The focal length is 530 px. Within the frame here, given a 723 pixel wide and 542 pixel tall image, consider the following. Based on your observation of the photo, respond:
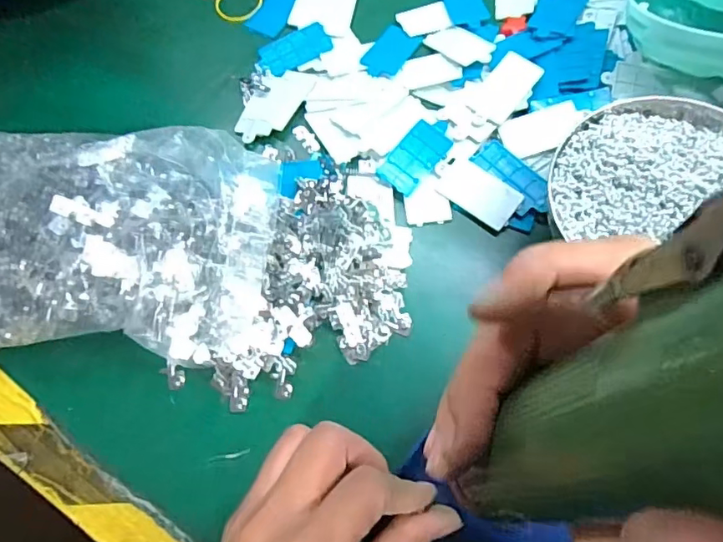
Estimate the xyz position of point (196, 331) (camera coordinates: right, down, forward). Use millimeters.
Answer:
(-107, 39, 347)

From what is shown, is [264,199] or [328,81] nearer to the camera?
[264,199]

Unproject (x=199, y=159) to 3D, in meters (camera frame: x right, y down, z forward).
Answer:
(-0.110, -0.076, 0.362)

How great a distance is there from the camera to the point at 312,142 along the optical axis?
427 mm

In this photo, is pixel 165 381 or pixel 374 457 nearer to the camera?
pixel 374 457

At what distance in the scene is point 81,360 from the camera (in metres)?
0.36

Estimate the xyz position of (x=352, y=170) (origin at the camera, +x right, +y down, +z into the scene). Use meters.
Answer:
(-0.007, -0.076, 0.406)

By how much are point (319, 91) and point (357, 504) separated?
0.33 metres

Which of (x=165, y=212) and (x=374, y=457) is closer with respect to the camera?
(x=374, y=457)

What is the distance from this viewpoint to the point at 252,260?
1.183 ft

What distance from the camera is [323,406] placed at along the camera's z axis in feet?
1.15

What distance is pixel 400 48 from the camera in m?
0.45

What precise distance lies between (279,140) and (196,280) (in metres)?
0.14

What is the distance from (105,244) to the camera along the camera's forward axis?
347 mm

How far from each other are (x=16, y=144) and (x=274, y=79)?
0.20 m

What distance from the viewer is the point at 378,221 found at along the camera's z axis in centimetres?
38.4

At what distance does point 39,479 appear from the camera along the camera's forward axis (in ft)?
1.09

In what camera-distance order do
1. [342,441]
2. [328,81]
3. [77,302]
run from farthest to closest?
1. [328,81]
2. [77,302]
3. [342,441]

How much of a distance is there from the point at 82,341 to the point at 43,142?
0.14 meters

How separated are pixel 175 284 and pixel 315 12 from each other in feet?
0.91

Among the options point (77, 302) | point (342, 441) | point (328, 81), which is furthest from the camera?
point (328, 81)

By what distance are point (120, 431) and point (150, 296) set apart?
0.09m

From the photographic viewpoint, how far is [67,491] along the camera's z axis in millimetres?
329
